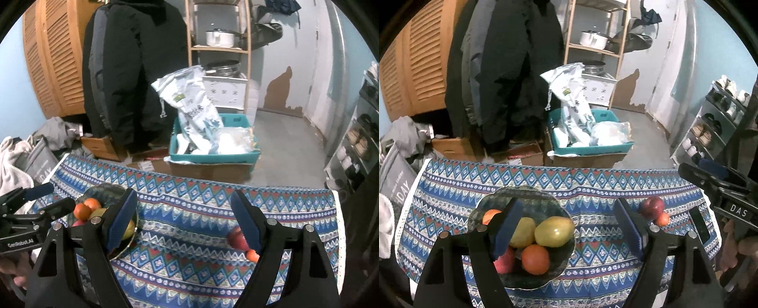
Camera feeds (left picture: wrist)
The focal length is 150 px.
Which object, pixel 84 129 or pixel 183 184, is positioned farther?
pixel 84 129

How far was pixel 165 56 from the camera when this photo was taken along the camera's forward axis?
511 mm

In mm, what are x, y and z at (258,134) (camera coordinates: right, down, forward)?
(597, -168, 1169)

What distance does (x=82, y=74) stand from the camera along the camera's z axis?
0.49 meters

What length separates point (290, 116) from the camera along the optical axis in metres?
1.40

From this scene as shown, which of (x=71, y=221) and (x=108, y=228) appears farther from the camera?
(x=71, y=221)

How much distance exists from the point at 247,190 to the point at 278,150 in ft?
2.83

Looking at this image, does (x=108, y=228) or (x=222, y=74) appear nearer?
(x=108, y=228)

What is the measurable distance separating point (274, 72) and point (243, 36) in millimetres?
862

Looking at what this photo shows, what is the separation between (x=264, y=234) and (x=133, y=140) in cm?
68.8

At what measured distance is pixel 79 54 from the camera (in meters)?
0.44

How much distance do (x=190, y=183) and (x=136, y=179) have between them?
16.8 centimetres

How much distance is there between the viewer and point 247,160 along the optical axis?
532 mm

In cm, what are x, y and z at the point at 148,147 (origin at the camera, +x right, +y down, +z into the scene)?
(-27.1, -4.3, 93.6)

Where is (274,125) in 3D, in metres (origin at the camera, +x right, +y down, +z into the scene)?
(0.852, -0.285, 1.271)

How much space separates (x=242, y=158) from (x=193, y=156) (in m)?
0.19

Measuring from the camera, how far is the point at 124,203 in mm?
90

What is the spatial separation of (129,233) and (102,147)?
807mm

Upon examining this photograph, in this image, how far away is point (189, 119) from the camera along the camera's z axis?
0.55 meters

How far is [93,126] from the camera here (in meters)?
0.65

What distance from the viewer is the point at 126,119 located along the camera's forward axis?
585 mm

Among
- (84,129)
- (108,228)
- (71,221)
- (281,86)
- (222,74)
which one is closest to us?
(108,228)

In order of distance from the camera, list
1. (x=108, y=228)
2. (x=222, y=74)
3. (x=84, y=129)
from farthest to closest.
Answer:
(x=84, y=129), (x=222, y=74), (x=108, y=228)
